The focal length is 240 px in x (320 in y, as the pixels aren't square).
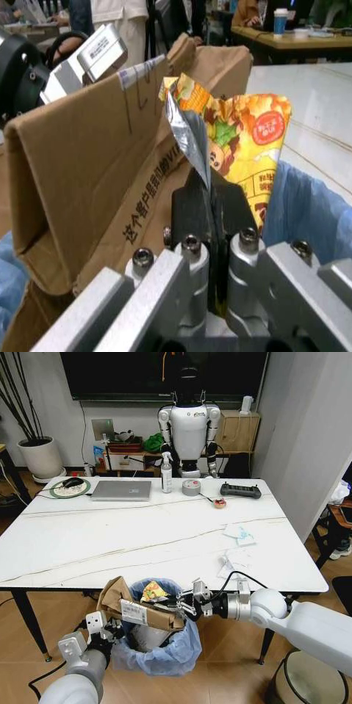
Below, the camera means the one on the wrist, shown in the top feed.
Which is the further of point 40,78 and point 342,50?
point 342,50

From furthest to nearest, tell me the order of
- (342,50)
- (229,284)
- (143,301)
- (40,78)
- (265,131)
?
(342,50) > (40,78) > (265,131) > (229,284) > (143,301)

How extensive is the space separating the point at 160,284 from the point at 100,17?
131.3 cm

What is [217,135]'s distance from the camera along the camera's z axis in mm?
134

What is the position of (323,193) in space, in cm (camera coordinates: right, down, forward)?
(9.6, 0.8, 15.1)

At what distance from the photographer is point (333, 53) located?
141.8 cm

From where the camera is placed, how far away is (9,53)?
0.183 metres

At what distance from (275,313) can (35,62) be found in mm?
223

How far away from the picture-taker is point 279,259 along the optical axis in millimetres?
73

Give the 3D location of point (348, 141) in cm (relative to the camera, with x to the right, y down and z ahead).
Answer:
(26.9, -4.0, 36.4)

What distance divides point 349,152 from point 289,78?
0.373 metres

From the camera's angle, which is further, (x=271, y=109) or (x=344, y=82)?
(x=344, y=82)

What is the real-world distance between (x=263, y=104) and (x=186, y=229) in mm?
69

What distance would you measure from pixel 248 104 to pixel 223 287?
0.075 meters

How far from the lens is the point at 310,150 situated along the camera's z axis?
349mm

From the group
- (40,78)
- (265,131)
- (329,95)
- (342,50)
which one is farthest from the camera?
(342,50)

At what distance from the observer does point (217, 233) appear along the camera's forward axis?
10.0 cm

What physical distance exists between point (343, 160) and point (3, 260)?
15.15 inches

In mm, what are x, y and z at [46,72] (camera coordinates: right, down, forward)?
(-109, -65, 200)

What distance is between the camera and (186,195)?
116mm

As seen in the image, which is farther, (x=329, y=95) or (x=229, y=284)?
(x=329, y=95)

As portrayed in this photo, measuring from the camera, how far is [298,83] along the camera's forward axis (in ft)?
2.037

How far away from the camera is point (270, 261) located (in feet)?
0.245
